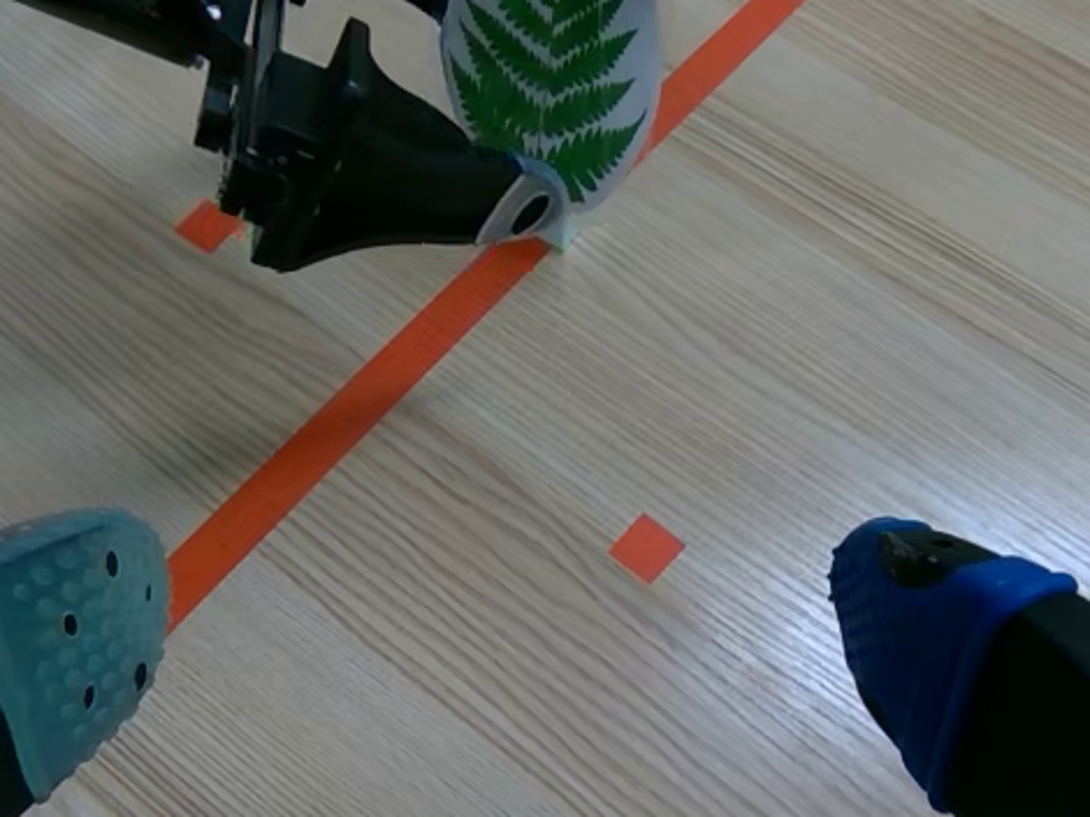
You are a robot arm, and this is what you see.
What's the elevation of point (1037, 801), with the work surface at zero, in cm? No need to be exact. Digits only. 22
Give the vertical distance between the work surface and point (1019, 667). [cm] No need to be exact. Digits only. 22
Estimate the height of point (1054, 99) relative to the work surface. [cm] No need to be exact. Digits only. 0
